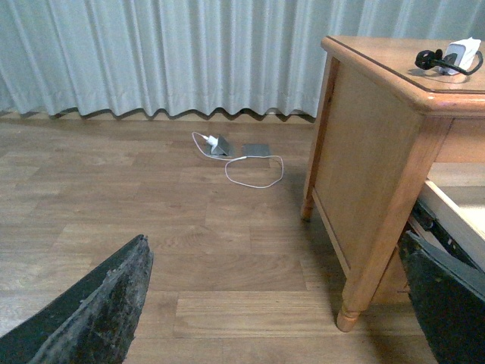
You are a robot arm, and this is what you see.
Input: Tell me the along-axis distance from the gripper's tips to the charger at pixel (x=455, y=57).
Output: Around 32.6 cm
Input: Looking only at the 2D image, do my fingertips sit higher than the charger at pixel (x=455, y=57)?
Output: No
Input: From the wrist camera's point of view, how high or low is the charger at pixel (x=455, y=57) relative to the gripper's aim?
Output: 2.2 cm up
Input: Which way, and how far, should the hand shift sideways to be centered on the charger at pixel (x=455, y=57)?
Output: 25.7 cm to the right
